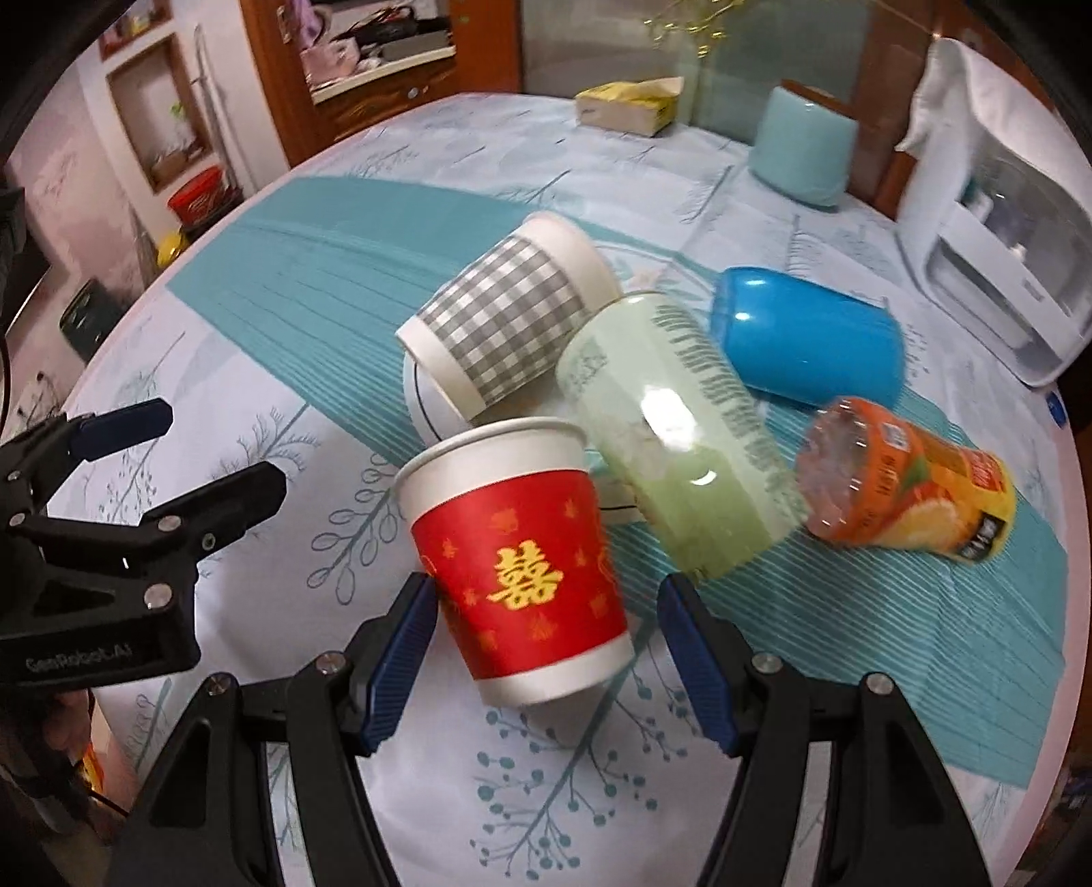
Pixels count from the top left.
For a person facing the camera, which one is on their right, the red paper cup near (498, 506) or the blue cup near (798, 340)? the red paper cup
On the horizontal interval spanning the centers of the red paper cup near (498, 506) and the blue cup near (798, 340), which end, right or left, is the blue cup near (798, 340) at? right
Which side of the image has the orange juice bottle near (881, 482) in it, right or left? right
